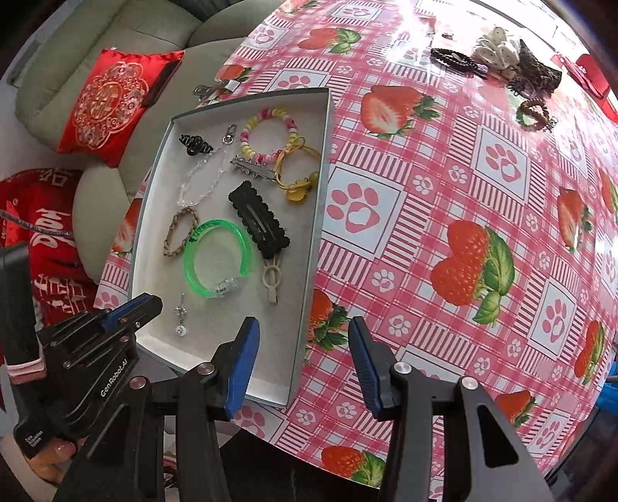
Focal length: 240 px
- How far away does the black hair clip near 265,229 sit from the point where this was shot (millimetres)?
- 211mm
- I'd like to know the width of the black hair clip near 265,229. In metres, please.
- 0.029m
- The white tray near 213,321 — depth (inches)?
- 8.9in
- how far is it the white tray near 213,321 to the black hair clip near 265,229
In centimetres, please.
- 10.8cm
